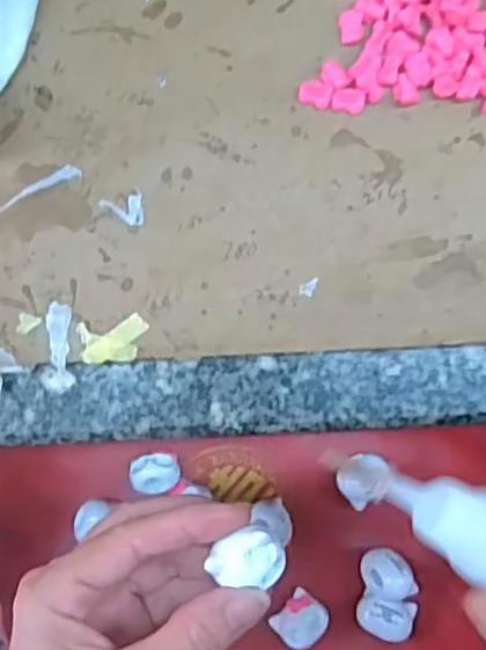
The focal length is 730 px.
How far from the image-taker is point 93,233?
0.914 ft

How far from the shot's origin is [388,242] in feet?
0.94

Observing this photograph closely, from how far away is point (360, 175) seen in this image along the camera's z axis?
0.29m

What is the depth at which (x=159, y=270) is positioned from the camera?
0.28 meters

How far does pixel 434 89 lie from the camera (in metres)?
0.29

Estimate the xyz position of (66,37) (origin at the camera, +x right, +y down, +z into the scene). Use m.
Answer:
(-0.070, -0.114, 0.283)

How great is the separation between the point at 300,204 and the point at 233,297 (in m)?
0.04

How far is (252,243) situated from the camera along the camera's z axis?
284mm

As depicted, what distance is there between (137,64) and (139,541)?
0.594ft

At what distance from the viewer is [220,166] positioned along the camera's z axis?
0.936ft

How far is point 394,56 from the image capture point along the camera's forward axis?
0.29 meters

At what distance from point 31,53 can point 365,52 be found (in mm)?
128

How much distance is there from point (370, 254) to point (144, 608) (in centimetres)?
16.0

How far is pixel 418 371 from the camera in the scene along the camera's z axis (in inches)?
11.55

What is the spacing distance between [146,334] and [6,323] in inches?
2.16

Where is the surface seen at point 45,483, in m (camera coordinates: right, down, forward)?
(-0.105, 0.084, 0.372)

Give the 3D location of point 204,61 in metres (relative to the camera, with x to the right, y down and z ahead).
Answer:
(-0.016, -0.102, 0.287)

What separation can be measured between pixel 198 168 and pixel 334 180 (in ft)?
0.17
